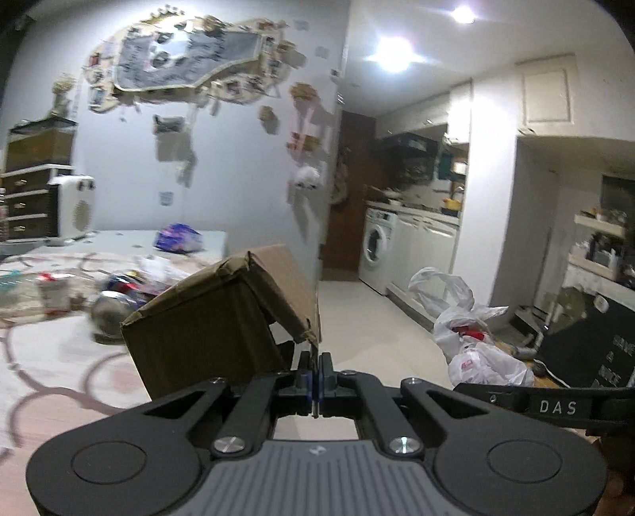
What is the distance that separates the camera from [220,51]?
885mm

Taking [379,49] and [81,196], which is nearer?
[81,196]

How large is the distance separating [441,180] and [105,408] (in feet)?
10.343

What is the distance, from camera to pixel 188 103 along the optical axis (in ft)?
3.114

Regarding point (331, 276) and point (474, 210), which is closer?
point (474, 210)

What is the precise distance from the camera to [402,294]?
262.0 cm

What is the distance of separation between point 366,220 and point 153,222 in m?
2.532

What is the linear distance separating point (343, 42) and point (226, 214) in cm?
96.6

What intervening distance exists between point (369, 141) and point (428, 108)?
111.9cm

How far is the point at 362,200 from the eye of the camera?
343.4cm

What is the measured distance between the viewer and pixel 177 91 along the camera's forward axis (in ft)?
3.002

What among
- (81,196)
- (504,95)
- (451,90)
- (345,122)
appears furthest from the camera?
(345,122)

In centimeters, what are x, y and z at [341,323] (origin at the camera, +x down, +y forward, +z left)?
(25.1, 225.0, -18.2)

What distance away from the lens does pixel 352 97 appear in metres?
2.570

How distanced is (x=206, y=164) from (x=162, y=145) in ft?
0.702

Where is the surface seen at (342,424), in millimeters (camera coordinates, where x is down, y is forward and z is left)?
(598, 1228, -112)

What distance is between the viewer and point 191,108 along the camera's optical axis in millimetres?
961

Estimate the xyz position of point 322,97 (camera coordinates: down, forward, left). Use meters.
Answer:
(-0.820, 1.075, -0.024)

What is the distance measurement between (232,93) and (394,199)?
7.916 ft

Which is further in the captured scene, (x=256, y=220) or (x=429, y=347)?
(x=429, y=347)

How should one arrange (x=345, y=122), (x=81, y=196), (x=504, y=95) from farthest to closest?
(x=345, y=122), (x=504, y=95), (x=81, y=196)

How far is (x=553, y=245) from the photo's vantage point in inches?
58.98

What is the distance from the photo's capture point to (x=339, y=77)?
1055 mm
